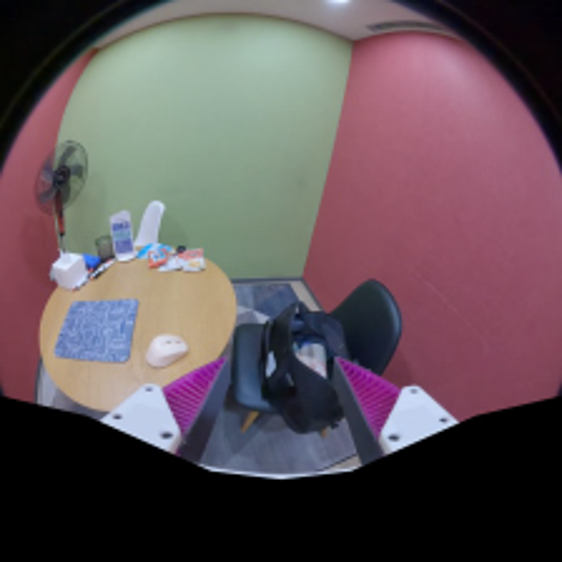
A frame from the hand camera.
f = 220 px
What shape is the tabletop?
Round.
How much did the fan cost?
Can't tell from the photo.
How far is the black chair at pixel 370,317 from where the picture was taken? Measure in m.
0.780 m
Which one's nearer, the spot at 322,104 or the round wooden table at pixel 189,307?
the round wooden table at pixel 189,307
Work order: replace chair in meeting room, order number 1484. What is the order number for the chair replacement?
The order number is 1484.
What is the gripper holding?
The gripper doesn't appear to be holding anything.
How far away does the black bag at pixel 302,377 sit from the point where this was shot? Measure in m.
0.515 m
